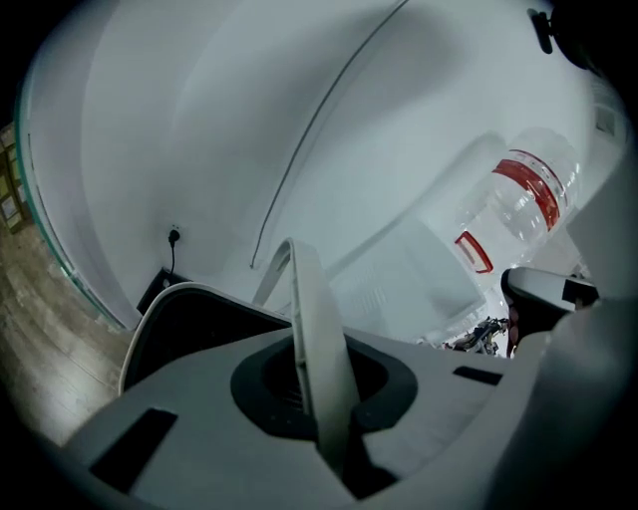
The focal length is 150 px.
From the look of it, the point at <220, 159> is 10 inches from the camera.
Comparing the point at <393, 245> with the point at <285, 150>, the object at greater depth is the point at <393, 245>.
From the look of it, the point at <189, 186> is 11 inches from the camera.
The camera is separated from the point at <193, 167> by 10 inches.
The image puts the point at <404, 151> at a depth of 11 inches.
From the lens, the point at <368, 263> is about 17 inches away.
